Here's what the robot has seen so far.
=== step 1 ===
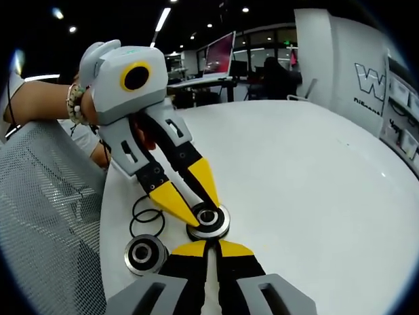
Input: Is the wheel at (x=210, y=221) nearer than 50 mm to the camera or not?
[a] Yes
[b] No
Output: b
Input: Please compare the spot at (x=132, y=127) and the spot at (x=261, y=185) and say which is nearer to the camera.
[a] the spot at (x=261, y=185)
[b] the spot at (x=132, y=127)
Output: b
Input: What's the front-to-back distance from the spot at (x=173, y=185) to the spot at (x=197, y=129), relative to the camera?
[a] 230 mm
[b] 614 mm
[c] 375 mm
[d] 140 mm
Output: a
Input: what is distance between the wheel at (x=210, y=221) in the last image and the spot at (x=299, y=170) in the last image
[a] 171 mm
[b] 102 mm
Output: a
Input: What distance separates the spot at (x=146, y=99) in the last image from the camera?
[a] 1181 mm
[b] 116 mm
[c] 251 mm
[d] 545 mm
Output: b
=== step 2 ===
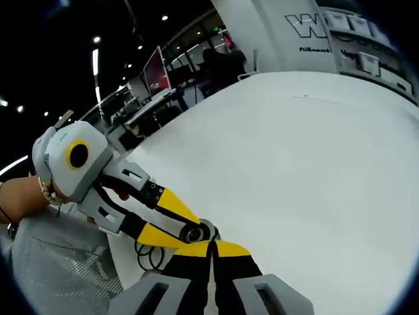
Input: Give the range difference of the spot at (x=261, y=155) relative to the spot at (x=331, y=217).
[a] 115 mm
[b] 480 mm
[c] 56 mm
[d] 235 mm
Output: a
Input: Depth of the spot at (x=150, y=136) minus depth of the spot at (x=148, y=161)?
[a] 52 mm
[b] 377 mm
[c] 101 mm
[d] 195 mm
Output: d
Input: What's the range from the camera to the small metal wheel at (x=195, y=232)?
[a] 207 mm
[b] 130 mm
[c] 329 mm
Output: b
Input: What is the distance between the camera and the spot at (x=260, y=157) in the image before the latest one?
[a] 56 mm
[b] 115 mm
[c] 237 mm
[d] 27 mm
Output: c
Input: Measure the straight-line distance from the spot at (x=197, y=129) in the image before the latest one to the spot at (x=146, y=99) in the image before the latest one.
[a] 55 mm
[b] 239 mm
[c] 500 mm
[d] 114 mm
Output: b
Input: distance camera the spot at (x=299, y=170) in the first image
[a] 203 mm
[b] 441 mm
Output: a
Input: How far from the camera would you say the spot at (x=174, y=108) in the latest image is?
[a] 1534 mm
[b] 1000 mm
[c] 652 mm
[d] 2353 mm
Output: d
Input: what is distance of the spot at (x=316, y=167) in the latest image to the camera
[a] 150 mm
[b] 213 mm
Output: a
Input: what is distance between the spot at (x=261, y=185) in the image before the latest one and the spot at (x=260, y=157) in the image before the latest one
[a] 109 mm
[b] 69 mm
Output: b
